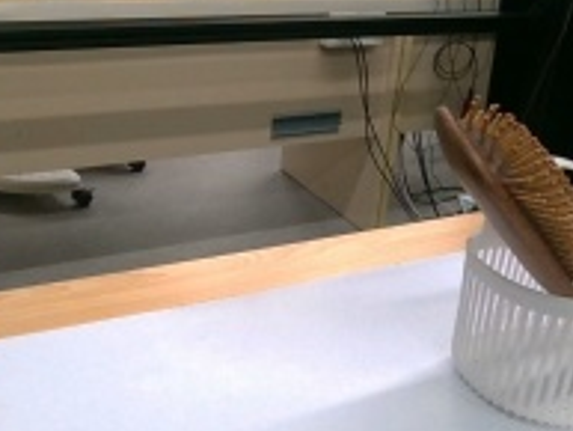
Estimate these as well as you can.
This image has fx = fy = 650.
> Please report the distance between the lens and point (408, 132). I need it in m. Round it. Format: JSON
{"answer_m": 1.9}
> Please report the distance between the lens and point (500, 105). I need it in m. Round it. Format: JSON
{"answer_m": 1.6}
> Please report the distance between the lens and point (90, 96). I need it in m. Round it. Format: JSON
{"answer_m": 1.4}
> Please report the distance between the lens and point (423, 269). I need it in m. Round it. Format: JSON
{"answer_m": 0.6}
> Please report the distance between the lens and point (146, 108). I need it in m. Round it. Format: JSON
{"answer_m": 1.5}
